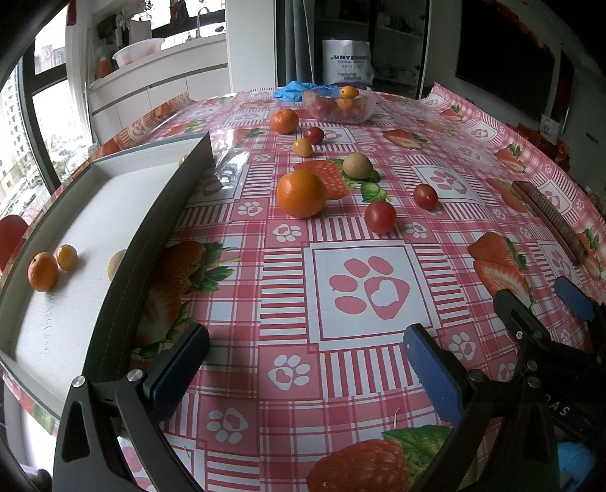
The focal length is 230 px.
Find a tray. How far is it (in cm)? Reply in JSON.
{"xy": [127, 200], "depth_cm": 19.8}
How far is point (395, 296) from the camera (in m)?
0.132
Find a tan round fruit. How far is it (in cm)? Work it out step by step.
Location: (356, 164)
Edges: (343, 160), (372, 171)
Size in the image = √((372 - 343)² + (171 - 160)²) = 31 px
Physical size ≈ 2.8 cm
Distance from the camera = focal length × physical size / size in the image = 230 × 2.8 / 31 = 20.8 cm
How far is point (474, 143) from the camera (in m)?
0.344
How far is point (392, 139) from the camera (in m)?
0.295
